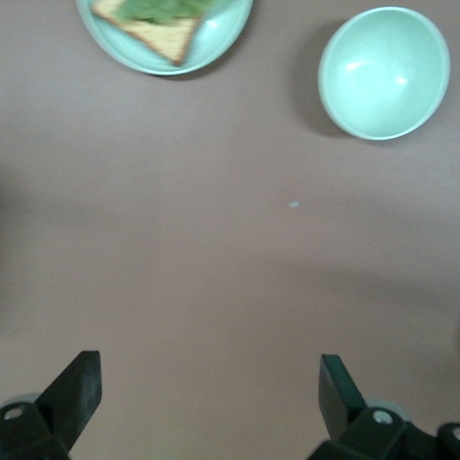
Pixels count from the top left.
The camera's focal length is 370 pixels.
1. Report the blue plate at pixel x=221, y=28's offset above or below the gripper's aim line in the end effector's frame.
up 27.8 cm
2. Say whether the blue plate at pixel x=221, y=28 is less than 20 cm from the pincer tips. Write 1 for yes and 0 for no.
0
